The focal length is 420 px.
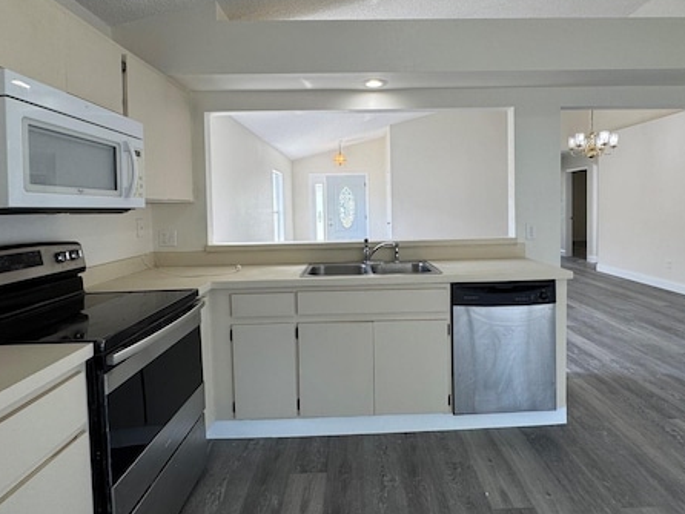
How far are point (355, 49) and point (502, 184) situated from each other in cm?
448

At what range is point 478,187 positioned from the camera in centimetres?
622

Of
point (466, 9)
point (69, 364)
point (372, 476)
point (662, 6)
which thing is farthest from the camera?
point (662, 6)

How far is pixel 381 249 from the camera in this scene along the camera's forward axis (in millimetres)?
2924

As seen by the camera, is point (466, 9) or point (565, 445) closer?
point (565, 445)

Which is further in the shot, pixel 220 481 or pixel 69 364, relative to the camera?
pixel 220 481

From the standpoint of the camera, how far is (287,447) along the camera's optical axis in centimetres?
240

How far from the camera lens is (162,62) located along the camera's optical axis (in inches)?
93.1

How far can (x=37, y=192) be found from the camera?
1.32 metres

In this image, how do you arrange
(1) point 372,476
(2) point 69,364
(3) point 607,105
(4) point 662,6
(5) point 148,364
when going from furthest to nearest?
(4) point 662,6
(3) point 607,105
(1) point 372,476
(5) point 148,364
(2) point 69,364

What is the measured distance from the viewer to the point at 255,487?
6.82 feet

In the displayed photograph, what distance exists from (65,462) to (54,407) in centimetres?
17

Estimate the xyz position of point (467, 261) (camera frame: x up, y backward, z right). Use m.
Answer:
(-0.02, -2.84, 0.85)

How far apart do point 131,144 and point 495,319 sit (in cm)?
200

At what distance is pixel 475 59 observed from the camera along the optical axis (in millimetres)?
2329

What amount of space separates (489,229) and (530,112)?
3.61 m

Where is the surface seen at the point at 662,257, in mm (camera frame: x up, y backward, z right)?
(15, -5879, 4626)

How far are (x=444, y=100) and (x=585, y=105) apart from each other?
1041mm

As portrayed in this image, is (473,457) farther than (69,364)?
Yes

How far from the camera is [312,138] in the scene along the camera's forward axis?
665cm

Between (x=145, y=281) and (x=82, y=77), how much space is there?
3.57 ft

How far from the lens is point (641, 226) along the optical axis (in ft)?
20.7

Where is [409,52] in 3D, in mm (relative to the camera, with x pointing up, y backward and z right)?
(1182, -2327, 389)
